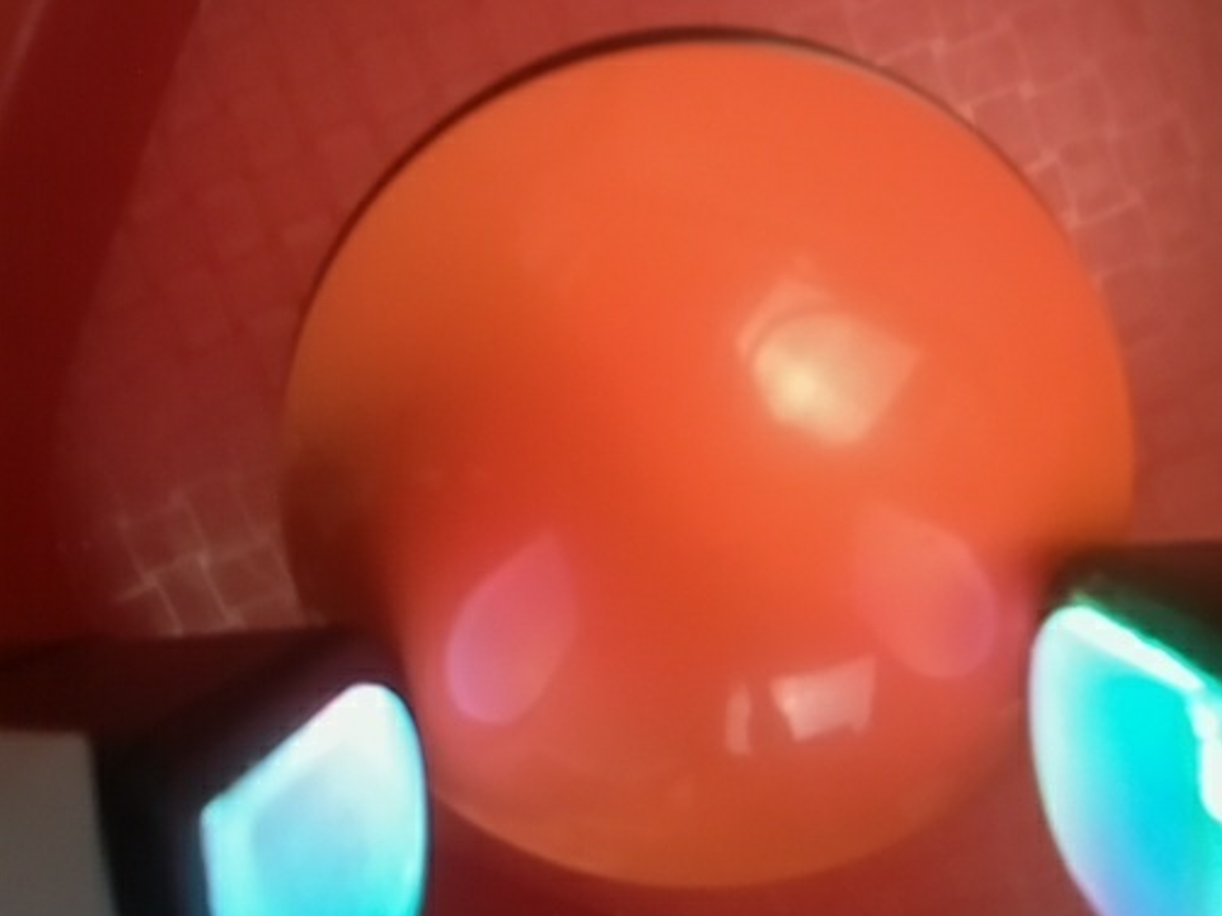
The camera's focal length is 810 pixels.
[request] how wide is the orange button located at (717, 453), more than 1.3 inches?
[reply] Yes
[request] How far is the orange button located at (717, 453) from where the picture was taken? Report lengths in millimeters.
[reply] 60
